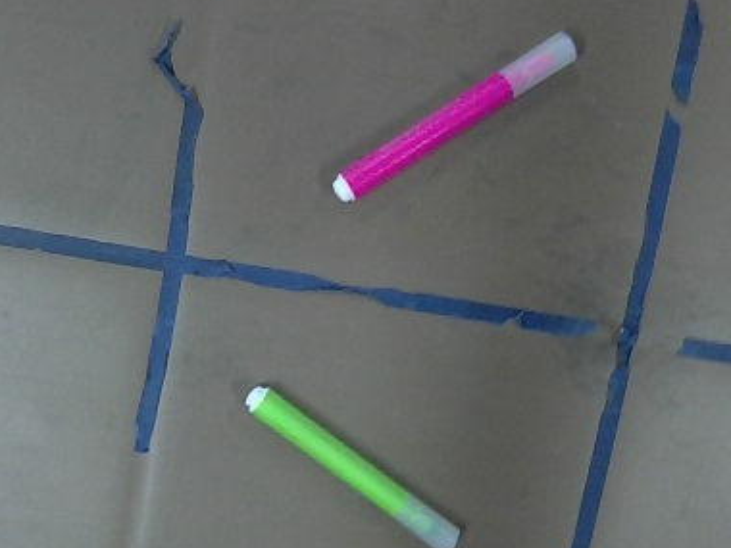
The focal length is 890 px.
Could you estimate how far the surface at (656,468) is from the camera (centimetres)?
47.6 cm
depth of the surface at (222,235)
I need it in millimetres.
450 mm
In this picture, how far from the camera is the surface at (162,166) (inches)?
17.5 in
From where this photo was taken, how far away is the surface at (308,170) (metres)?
0.450 m
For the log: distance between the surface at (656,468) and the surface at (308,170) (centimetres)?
24.1 cm
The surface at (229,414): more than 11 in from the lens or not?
yes
